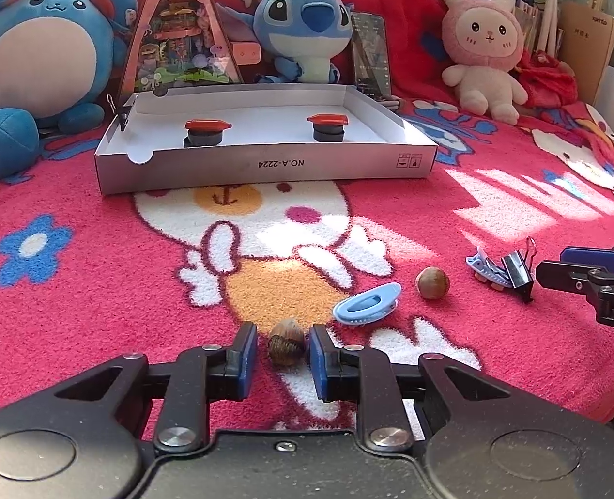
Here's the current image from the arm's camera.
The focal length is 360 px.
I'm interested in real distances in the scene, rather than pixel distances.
Between the spot at pixel (99,66) and the spot at pixel (79,366), what's the distance? No need to be exact. Don't use digits.
=> three hundred eighty-one millimetres
Work out how far the spot at pixel (402,228) is from the spot at pixel (392,336). No need to be exact. Don't use digits.
=> one hundred six millimetres
The spot at pixel (392,336): how much farther than the spot at pixel (79,366)? No need to be exact. Don't use digits.
=> forty millimetres
depth from camera for the spot at pixel (415,55)
No need to be exact. Don't use digits.
=> five hundred ninety-nine millimetres
From where this photo was taken, how far away is the spot at pixel (55,117)? No need to be exact. Don't use digits.
=> three hundred forty-eight millimetres
Estimate the distance between the camera and the spot at pixel (74,127). No need to be exact. Don't use digits.
=> three hundred sixty-three millimetres
Estimate the distance between the camera and the spot at pixel (402,228). No need to be exact. Don't use digits.
=> two hundred sixty-five millimetres
Checking: how far is the spot at pixel (99,66) from my camera right now? No need to be exact. Don't use digits.
=> three hundred fifty millimetres
